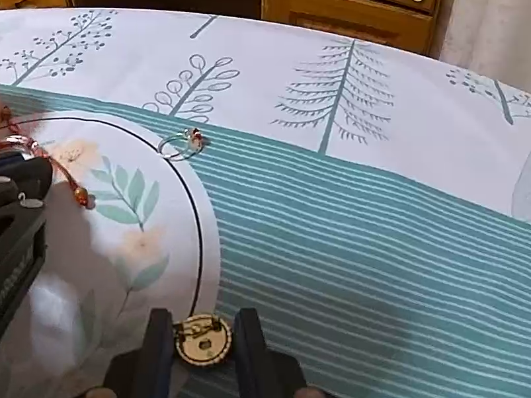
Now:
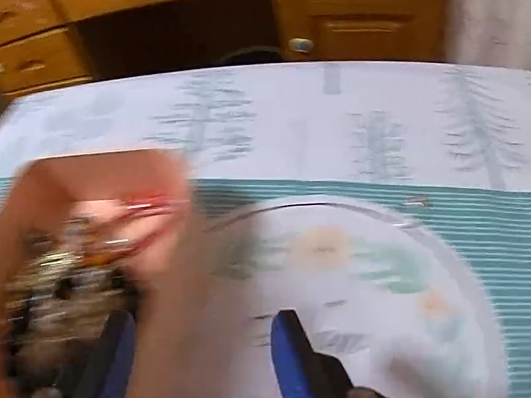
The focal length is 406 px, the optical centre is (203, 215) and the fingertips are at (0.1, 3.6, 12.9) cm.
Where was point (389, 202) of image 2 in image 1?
[163, 132]
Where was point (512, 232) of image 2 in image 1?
[298, 196]
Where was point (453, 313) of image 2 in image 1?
[161, 257]
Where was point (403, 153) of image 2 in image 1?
[218, 94]
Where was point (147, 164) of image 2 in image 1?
out of view
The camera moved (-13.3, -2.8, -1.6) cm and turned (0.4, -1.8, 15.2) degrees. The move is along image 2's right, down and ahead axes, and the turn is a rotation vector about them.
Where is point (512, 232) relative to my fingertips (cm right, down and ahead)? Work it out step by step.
Same point in image 1: (298, 196)
Lens distortion: too large to triangulate
Depth by eye ≈ 18.5 cm
Right of the camera ≈ 18.0 cm
Down from the camera ≈ 1.0 cm
Offset = (right, down, depth) − fingertips = (18.0, 1.0, 18.5) − (0.1, 3.6, 12.9) = (17.9, -2.6, 5.6) cm
Between the fingers? no
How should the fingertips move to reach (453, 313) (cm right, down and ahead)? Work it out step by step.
Same point in image 1: (161, 257)
Lens distortion: too large to triangulate
Depth by eye ≈ 17.1 cm
Right of the camera ≈ 12.6 cm
Down from the camera ≈ 4.9 cm
Offset = (right, down, depth) − fingertips = (12.6, 4.9, 17.1) − (0.1, 3.6, 12.9) = (12.5, 1.3, 4.2) cm
Between the fingers? no
